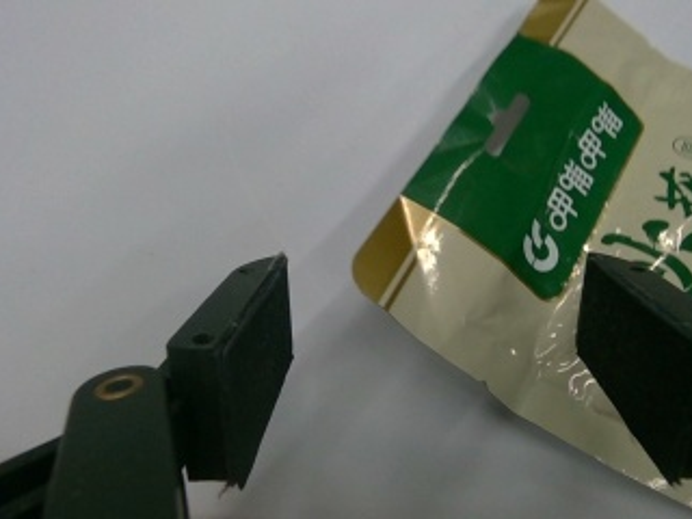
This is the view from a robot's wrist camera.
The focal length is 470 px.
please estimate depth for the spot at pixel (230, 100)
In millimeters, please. The camera is 159 millimeters from the spot at pixel (230, 100).
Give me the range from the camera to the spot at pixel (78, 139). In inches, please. Approximately 6.3 inches.
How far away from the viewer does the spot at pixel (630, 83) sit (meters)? Depth: 0.139 meters.
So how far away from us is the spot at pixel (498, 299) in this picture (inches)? The depth is 4.3 inches.
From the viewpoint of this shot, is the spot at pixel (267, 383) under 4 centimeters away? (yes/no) no
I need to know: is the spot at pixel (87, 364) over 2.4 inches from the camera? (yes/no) yes
